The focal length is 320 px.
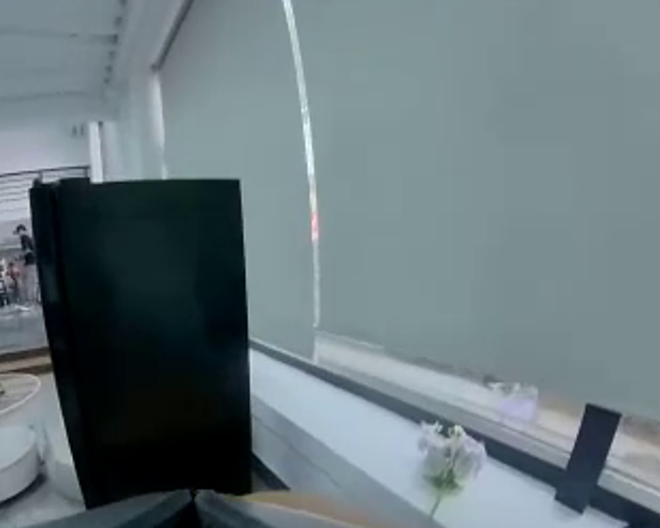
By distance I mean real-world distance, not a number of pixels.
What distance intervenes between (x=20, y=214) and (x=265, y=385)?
593.6cm

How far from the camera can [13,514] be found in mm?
547

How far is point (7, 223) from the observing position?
12.494ft

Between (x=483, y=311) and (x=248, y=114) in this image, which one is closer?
(x=483, y=311)

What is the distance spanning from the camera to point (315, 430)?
0.866 m

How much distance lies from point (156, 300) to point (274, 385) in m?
0.778

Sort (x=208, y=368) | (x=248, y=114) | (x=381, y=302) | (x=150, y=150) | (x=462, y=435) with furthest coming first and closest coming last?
1. (x=150, y=150)
2. (x=248, y=114)
3. (x=381, y=302)
4. (x=462, y=435)
5. (x=208, y=368)

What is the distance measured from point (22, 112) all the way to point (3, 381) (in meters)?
3.217

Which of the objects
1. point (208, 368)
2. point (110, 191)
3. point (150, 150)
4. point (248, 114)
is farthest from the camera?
point (150, 150)

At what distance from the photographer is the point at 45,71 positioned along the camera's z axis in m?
2.150

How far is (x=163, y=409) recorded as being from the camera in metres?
0.513

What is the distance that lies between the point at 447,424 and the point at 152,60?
3.024 meters

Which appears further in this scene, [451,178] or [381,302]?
[381,302]

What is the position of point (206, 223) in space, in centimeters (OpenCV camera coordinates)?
(-22.2, -8.2, 57.9)

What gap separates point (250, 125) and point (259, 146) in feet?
0.410

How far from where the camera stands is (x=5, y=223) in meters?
3.773

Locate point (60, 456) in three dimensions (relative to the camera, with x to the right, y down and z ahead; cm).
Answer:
(-95.9, 70.6, 76.8)

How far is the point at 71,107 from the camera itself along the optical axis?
2715mm

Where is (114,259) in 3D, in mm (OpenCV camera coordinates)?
(-355, -22, 468)

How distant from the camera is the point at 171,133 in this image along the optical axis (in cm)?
222.5

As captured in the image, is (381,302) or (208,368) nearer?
(208,368)

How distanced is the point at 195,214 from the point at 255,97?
981 millimetres

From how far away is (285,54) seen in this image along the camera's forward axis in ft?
3.779
